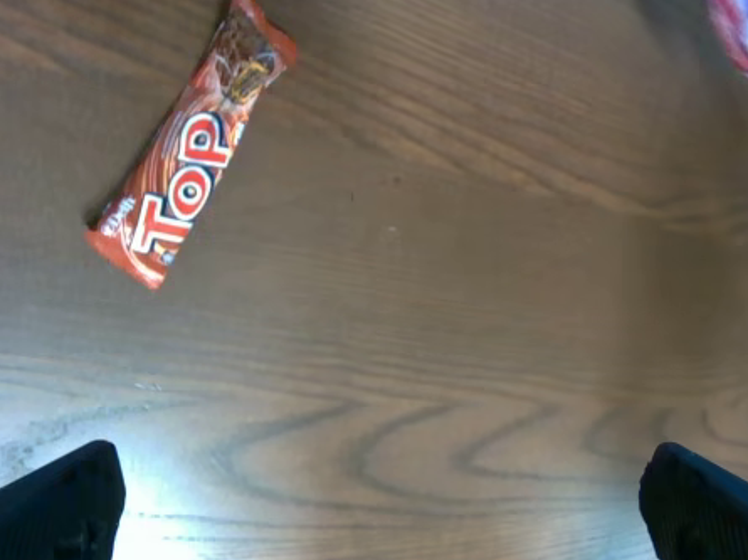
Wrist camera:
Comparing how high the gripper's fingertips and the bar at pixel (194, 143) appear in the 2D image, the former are lower.
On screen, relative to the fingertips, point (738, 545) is lower.
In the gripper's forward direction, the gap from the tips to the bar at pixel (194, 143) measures 24.7 cm.
